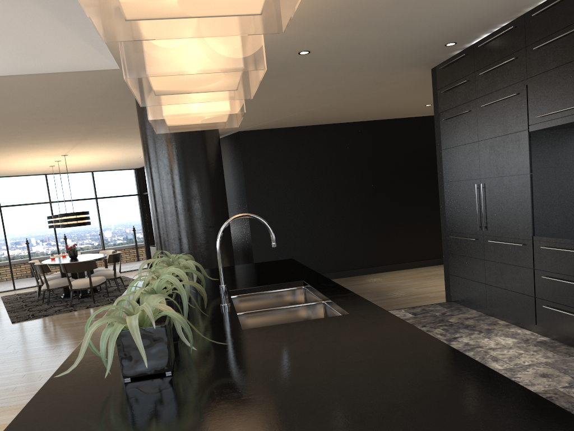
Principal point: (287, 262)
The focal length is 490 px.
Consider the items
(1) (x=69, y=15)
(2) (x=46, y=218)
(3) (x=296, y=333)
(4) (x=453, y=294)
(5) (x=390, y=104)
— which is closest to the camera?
(3) (x=296, y=333)

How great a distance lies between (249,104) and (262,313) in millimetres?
4492

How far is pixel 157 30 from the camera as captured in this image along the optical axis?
1.47 metres

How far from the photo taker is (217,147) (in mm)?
4912

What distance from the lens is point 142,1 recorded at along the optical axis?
1268 millimetres

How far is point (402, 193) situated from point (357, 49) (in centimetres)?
499

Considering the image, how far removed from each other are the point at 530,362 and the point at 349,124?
6.11 m

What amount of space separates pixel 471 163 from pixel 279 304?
9.45 ft

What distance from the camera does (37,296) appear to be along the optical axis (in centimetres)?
997

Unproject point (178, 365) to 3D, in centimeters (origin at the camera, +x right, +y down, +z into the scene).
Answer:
(-33, 31, 151)

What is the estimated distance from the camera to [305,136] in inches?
338

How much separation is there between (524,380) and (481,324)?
1353 mm

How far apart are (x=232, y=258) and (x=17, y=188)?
9.24 metres

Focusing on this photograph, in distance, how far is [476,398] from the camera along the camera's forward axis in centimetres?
107

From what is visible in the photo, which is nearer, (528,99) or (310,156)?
(528,99)

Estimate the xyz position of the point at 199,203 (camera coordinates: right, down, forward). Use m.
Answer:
(-0.83, -0.56, 4.68)

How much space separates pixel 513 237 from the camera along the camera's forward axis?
4211mm

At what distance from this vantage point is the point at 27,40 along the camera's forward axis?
396cm

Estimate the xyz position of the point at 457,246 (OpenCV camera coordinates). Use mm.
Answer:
(1779, -170, 5173)

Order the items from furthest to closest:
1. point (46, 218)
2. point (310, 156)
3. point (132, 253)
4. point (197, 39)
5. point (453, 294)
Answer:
point (132, 253) → point (46, 218) → point (310, 156) → point (453, 294) → point (197, 39)

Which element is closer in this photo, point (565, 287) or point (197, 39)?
point (197, 39)

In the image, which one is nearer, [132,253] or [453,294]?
[453,294]

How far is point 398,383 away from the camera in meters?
1.20
